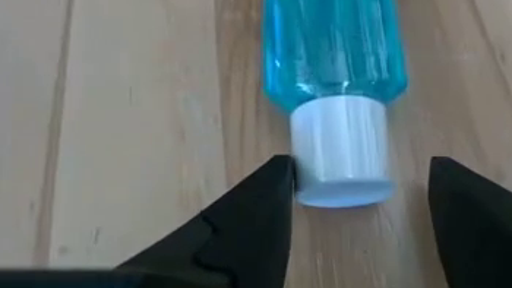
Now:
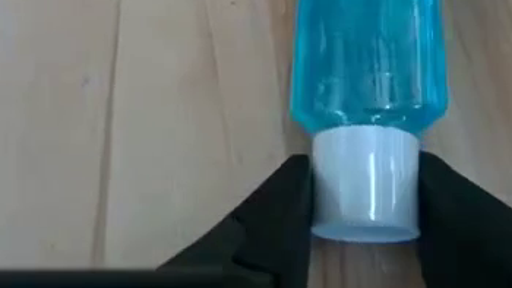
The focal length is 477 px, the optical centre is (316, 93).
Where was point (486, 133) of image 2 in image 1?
hidden
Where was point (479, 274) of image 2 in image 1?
on the gripper
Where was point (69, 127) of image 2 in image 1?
[36, 12]
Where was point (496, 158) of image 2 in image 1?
hidden
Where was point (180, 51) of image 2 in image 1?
out of view
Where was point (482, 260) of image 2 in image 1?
on the gripper
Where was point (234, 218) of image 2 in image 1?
on the gripper
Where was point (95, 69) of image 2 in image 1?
out of view
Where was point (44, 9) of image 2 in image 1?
out of view
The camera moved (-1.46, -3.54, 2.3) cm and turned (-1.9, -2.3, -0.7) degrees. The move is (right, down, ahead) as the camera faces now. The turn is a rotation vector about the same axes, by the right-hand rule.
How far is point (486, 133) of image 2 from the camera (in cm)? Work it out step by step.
In image 1: hidden, so can't triangulate
Depth by eye ≈ 10.3 cm
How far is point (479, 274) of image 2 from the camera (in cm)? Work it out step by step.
In image 1: it moves with the camera, so can't triangulate
Depth by eye ≈ 6.8 cm
